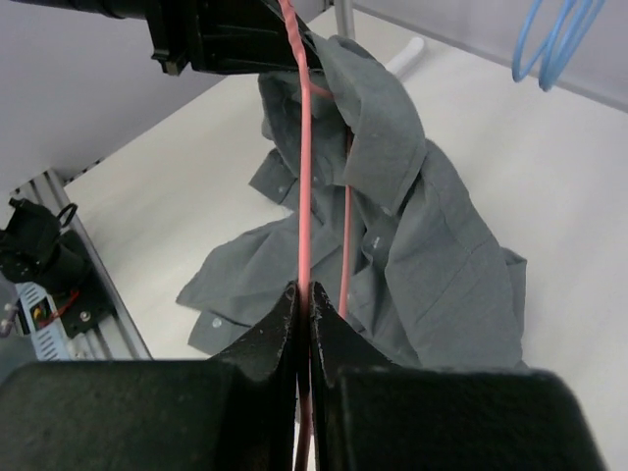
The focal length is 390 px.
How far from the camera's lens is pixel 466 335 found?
1.069ft

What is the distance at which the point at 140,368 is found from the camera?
0.034 metres

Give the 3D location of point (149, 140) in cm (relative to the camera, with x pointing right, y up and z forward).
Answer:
(-31.5, 18.8, 73.4)

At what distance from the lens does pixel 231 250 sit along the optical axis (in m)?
0.522

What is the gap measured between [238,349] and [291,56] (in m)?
0.219

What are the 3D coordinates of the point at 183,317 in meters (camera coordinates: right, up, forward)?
(-0.172, -0.104, 0.509)

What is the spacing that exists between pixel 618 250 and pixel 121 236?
68.1 centimetres

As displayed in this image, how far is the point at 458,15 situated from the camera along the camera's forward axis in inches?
26.76

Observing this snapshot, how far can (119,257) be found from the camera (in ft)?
1.939

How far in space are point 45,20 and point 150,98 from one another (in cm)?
21.0

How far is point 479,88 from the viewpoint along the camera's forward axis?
0.619 m

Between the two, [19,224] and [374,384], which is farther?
[19,224]

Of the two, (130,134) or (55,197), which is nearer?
(55,197)

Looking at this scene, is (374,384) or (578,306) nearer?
(374,384)

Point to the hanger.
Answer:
(305, 176)

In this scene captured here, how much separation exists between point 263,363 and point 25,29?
2.577 feet

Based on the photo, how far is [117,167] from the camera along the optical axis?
0.713 meters

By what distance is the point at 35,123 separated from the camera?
2.270 feet
